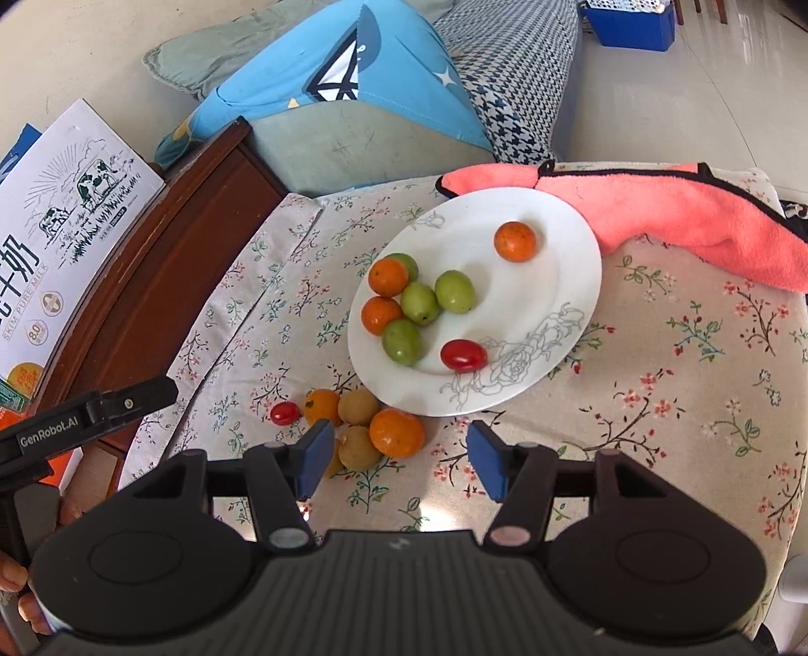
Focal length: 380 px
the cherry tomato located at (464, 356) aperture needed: 21 millimetres.
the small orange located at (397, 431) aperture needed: 35 millimetres.
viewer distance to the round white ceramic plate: 237 millimetres.
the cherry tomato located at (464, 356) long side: 30 millimetres.
